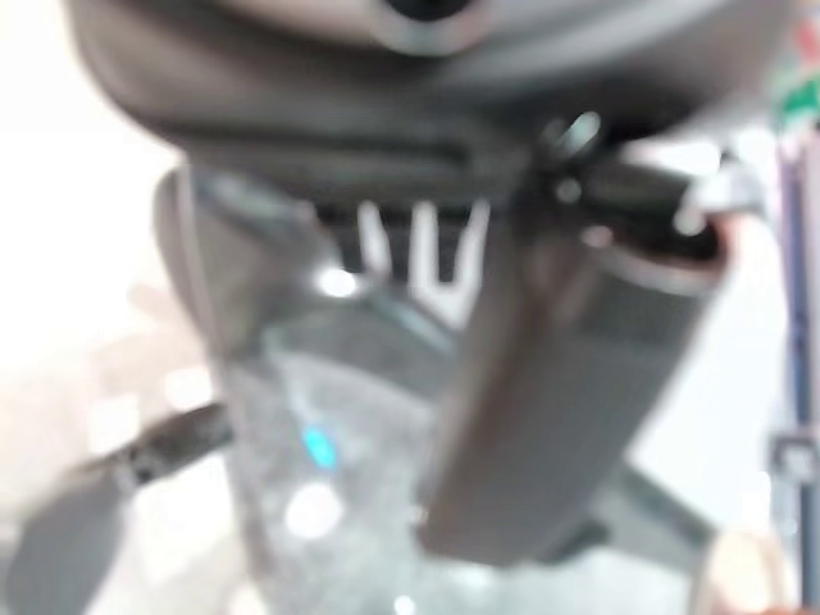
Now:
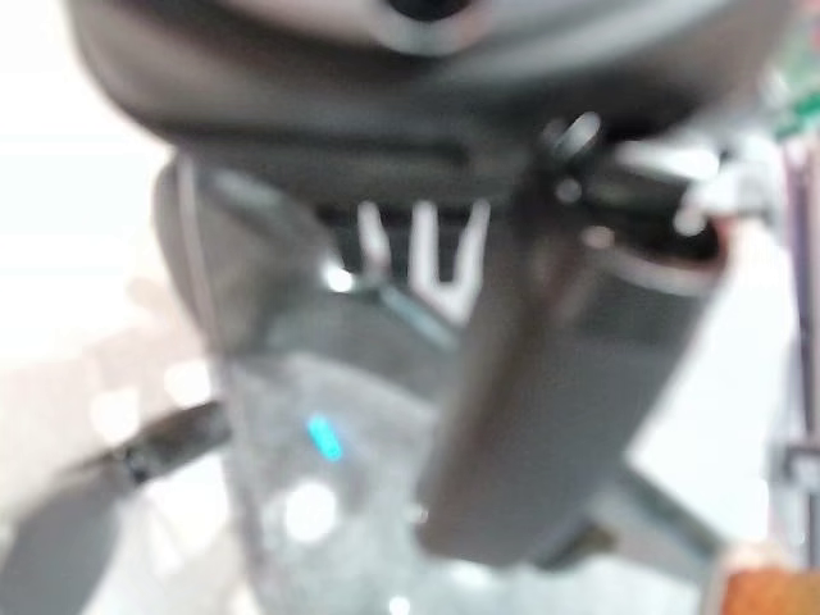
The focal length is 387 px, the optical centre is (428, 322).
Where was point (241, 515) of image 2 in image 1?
[244, 514]
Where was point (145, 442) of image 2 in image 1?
[147, 444]
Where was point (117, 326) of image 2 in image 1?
[118, 331]
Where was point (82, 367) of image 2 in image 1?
[85, 372]
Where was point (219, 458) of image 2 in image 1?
[222, 458]
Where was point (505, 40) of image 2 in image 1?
on the gripper
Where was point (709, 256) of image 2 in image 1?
on the gripper
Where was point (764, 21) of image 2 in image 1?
on the gripper
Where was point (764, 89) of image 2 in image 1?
on the gripper
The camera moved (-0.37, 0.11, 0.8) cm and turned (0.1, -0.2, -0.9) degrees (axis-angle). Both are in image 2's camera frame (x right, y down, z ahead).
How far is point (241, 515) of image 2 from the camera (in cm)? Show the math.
In image 1: (244, 514)
Lens distortion: small
With the camera's turn undone = (244, 514) rotated by (-0.1, 0.2, 0.9) degrees = (243, 512)
Disparity in y = 512 - 515 = -3 px, too small to triangulate
Depth by eye ~ 42.3 cm
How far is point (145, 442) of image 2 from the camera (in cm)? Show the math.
In image 1: (147, 444)
Lens distortion: small
With the camera's turn undone = (147, 444) rotated by (-0.1, 0.2, 0.9) degrees = (147, 440)
Disparity in x = 147 - 145 = 2 px, too small to triangulate
Depth by eye ~ 35.9 cm
